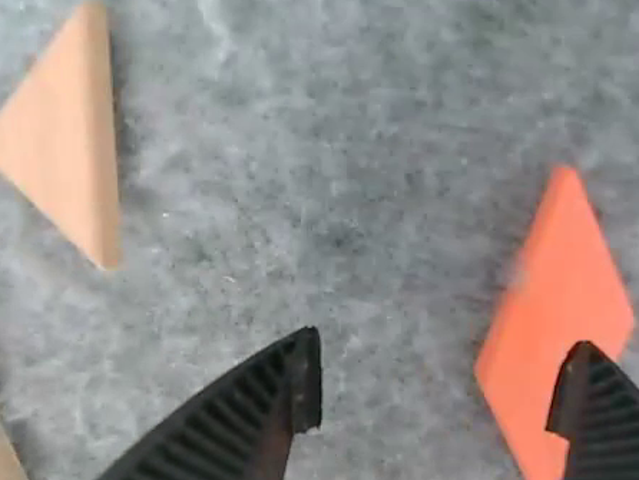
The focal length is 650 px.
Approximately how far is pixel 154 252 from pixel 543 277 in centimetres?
8.4

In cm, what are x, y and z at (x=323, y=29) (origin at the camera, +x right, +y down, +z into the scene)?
(0.1, -4.1, 12.8)

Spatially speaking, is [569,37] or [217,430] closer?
[217,430]

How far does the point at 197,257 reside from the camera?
141mm

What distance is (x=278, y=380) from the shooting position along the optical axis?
0.369ft

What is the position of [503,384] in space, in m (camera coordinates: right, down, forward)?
(0.042, 0.033, 0.145)

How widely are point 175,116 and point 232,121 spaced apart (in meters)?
0.011

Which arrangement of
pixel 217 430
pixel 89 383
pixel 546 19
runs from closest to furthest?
1. pixel 217 430
2. pixel 546 19
3. pixel 89 383

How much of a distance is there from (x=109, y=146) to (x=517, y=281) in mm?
90

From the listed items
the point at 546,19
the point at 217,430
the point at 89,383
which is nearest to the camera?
the point at 217,430

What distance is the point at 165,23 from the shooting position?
0.128 m

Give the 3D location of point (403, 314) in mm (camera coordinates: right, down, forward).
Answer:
(19, 17, 144)

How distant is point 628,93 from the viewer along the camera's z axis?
0.131 metres

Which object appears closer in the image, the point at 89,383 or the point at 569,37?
the point at 569,37

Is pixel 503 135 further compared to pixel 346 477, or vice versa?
pixel 346 477

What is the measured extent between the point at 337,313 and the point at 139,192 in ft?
0.161

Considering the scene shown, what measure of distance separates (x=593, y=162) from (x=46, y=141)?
10.9cm

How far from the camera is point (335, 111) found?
13.2cm

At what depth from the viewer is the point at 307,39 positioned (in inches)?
5.07

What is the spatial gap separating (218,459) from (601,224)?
9.3 centimetres

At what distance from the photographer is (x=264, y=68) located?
0.130m

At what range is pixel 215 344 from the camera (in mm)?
146

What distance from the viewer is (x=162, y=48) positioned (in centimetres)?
13.0
